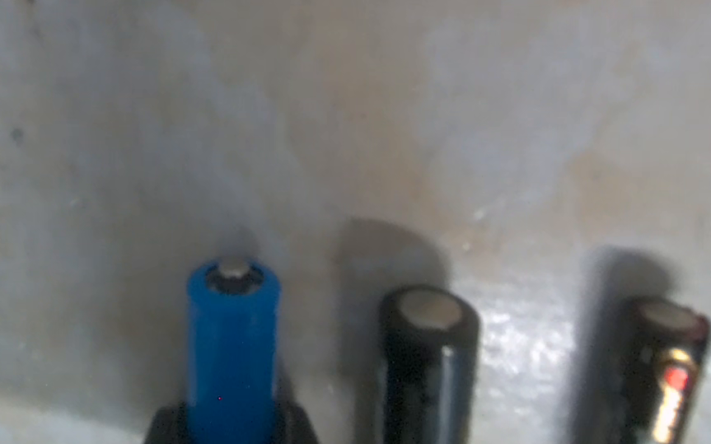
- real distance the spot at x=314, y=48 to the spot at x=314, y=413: 5.7 cm
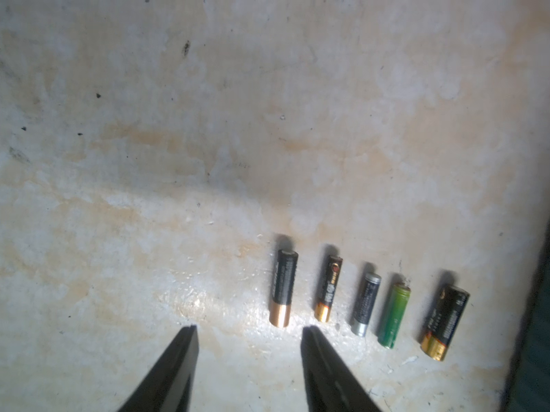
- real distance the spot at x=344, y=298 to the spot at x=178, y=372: 13.0 cm
